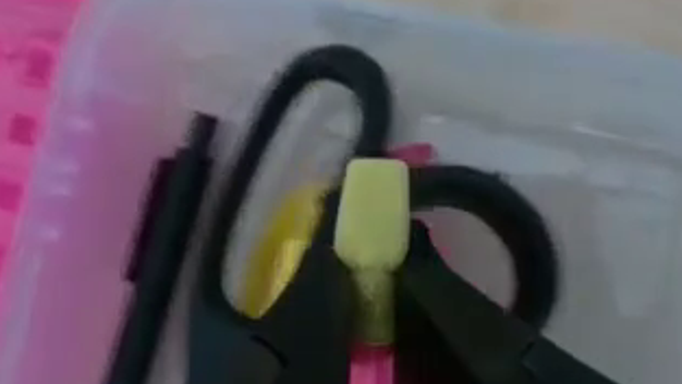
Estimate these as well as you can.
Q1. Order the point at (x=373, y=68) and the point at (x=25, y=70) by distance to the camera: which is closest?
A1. The point at (x=373, y=68) sits closer.

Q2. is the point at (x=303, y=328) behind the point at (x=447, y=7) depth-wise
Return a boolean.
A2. False

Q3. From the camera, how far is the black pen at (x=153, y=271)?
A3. About 15.0 centimeters.

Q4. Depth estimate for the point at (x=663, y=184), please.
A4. 13.7 centimeters or so.

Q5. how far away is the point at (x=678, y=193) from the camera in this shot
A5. I'd say 13.7 centimeters.

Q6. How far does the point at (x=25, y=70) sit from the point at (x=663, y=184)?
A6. Roughly 14.9 centimeters.

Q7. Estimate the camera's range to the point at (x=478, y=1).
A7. Looks like 14.7 centimeters.

